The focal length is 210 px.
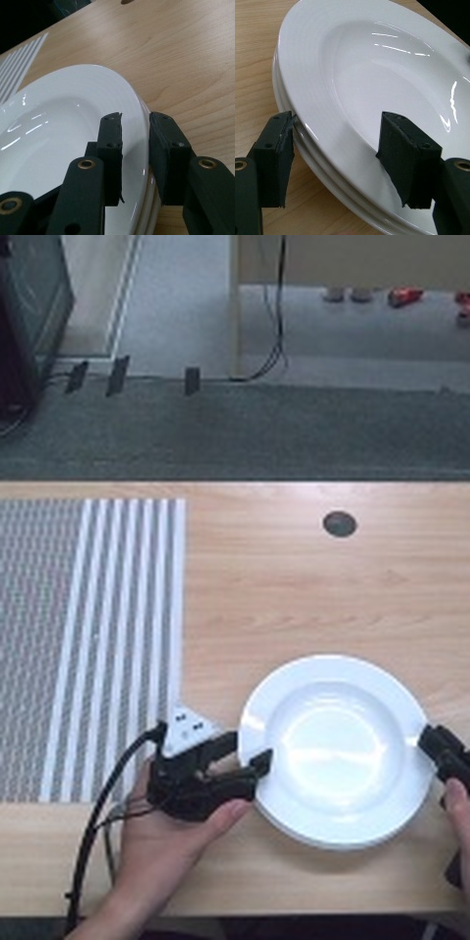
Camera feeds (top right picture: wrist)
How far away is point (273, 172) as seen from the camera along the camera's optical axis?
6.8cm

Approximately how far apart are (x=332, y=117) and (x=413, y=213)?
0.053 meters

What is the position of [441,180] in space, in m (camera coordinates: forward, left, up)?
(0.073, -0.028, -0.020)

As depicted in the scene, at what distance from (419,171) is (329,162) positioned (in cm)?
3.6

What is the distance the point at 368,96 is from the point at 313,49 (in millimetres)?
71

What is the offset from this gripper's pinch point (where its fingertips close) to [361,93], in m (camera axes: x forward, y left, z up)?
(0.067, -0.016, 0.028)

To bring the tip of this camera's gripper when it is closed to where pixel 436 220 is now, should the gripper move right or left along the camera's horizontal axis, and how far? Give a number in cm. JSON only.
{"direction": "right", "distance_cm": 3.6}

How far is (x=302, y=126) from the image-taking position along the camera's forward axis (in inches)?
3.64

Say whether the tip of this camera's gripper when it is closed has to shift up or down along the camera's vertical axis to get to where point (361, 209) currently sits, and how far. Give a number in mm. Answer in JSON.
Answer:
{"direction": "down", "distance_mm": 32}

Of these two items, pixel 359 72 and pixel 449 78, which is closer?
pixel 359 72

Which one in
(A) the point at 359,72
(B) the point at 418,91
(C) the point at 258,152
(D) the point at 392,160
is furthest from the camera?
(B) the point at 418,91

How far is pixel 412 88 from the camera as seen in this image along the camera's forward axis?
21.7 cm

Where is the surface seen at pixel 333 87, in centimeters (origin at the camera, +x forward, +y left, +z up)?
(15.3, 1.4, 2.1)

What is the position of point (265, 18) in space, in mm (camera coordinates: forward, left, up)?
(210, 90, 104)

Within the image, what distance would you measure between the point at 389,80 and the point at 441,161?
14.0cm

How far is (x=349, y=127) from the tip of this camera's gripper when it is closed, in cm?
1.1

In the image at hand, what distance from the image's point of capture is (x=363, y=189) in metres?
0.087

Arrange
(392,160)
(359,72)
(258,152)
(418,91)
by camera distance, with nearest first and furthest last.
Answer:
(258,152) → (392,160) → (359,72) → (418,91)

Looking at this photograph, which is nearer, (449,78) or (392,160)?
(392,160)

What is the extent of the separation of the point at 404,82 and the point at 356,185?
0.491ft

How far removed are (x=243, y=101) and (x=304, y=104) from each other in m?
0.077

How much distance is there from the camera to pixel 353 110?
0.548ft

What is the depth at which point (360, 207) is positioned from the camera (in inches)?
3.67

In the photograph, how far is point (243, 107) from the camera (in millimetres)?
143

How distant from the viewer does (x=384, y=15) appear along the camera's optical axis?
21.0cm

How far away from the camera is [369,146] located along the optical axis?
10.3 centimetres

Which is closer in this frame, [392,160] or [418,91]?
[392,160]
